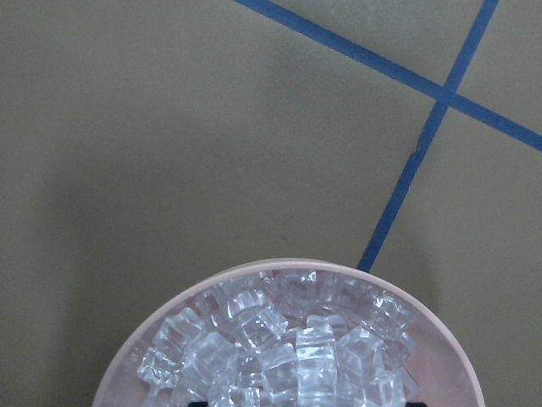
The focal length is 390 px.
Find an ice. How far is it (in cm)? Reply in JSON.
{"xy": [277, 360], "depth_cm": 22.6}
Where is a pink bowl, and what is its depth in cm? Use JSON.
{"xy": [441, 368], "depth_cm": 22.1}
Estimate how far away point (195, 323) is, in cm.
23.1
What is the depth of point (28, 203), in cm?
26.9
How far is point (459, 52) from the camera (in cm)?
27.5
